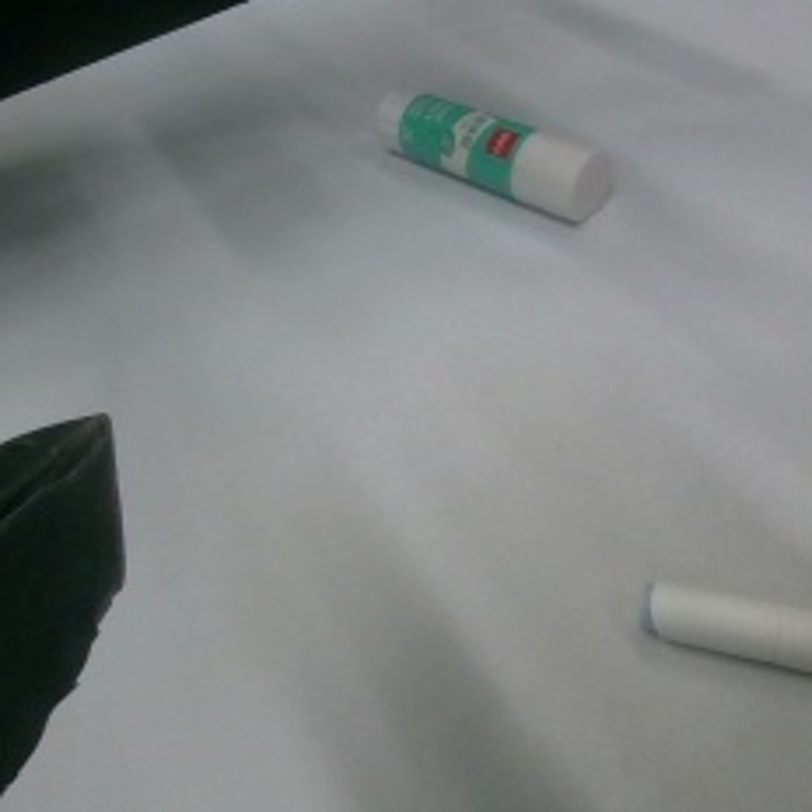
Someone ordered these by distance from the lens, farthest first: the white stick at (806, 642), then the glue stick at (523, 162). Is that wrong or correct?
wrong
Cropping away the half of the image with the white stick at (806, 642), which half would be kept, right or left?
left
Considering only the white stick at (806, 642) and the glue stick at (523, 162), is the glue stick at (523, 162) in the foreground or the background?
the background
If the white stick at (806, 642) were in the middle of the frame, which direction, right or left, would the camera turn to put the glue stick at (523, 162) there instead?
left
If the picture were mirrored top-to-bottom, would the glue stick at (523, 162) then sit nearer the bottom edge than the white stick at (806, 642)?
yes
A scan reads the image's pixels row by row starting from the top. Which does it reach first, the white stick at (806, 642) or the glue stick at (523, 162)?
the glue stick
